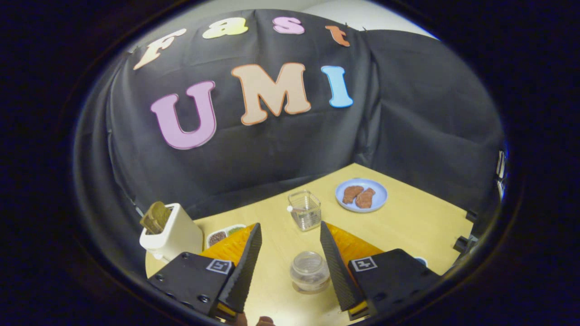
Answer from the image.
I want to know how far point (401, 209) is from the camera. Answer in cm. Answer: 41.4 cm.
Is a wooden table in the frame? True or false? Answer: True.
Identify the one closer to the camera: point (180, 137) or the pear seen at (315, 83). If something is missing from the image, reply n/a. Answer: n/a
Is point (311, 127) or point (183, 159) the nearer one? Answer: Point (183, 159).
